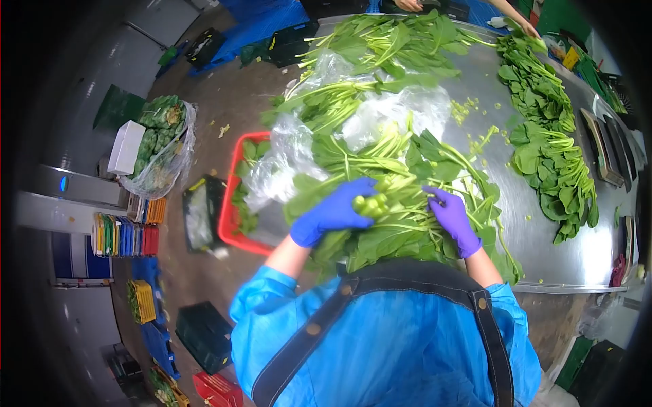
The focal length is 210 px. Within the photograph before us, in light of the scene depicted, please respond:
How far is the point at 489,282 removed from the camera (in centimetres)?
32.2

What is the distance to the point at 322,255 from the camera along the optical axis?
0.430 m

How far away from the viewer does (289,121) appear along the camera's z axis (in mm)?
583

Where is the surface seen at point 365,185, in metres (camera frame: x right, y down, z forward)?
(0.053, -0.054, 0.357)

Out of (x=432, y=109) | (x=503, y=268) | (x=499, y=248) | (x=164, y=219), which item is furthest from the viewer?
(x=164, y=219)

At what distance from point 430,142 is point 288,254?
0.471 meters

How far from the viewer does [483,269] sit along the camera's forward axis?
32.8 cm

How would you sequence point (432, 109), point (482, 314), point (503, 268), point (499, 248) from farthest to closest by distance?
point (432, 109)
point (499, 248)
point (503, 268)
point (482, 314)

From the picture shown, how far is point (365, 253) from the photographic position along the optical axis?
1.540 feet

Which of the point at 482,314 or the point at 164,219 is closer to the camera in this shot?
the point at 482,314

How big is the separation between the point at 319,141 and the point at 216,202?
1.432 meters

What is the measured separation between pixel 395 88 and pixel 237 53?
2381 mm

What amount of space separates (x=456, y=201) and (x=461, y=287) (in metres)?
0.192

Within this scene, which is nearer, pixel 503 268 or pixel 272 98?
pixel 503 268

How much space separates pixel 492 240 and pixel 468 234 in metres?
0.159

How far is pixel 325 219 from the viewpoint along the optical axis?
33.4 cm

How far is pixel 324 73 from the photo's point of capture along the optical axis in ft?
1.954

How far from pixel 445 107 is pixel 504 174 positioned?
10.38 inches

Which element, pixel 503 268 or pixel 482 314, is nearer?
pixel 482 314

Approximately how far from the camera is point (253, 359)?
165 millimetres

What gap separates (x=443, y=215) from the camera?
0.367 meters

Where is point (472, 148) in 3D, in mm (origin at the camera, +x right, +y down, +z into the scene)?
(400, -201, 492)

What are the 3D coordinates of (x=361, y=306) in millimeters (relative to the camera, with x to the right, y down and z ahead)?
(31, 104, 229)
